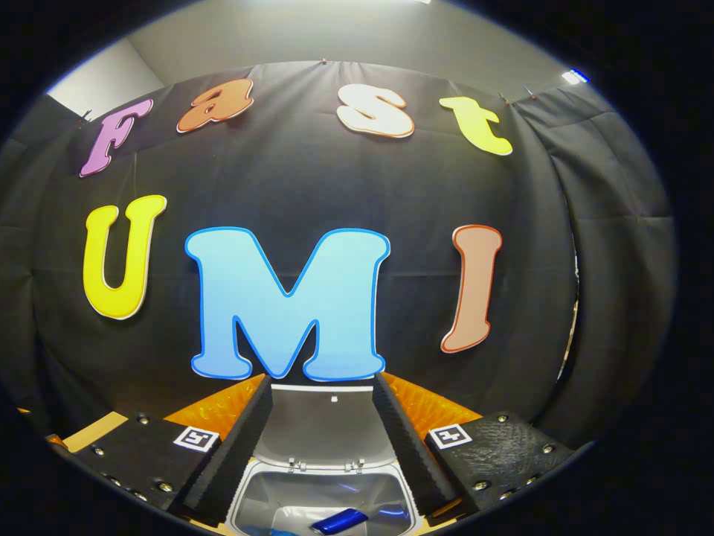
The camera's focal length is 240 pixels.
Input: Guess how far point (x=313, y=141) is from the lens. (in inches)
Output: About 15.9 in.
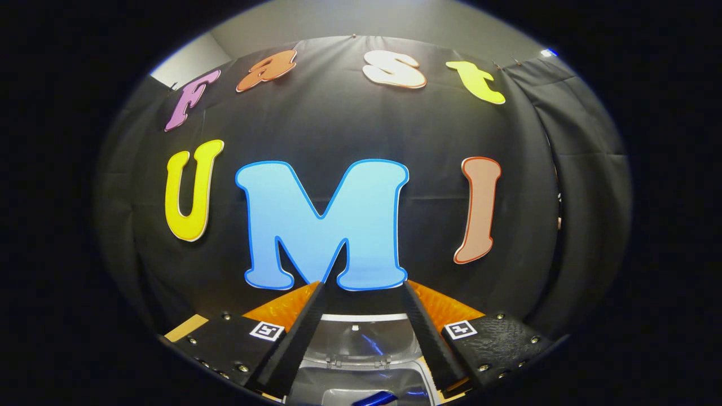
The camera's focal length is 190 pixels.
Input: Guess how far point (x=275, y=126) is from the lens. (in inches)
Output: About 12.8 in.
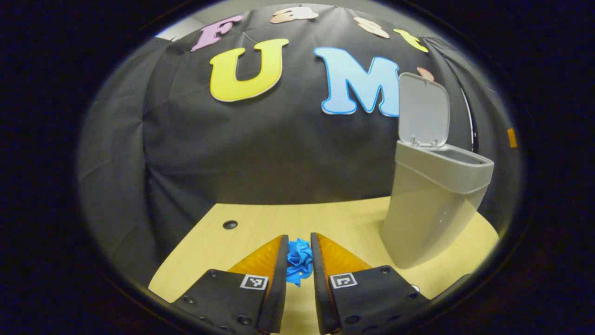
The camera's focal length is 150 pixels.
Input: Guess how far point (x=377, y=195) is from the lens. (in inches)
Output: About 22.4 in.
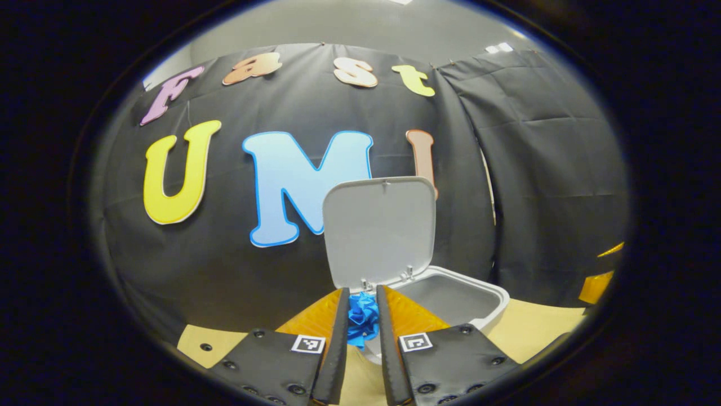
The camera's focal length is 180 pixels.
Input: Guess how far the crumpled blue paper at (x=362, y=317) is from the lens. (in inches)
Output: About 4.2 in.
